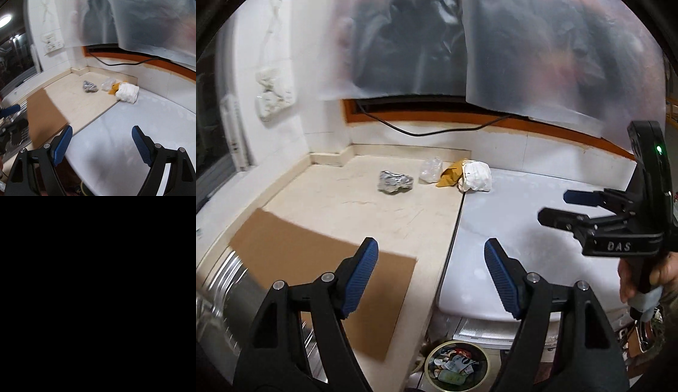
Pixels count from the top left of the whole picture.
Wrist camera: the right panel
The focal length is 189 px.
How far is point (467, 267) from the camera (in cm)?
27.3
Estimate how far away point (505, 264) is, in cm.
8.6
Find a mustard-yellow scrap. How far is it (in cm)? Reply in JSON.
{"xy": [452, 177], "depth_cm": 42.2}
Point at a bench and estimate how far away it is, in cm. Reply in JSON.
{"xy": [365, 205], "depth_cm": 39.7}
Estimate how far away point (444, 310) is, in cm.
22.0
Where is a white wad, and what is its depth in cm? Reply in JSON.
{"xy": [476, 180], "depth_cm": 39.1}
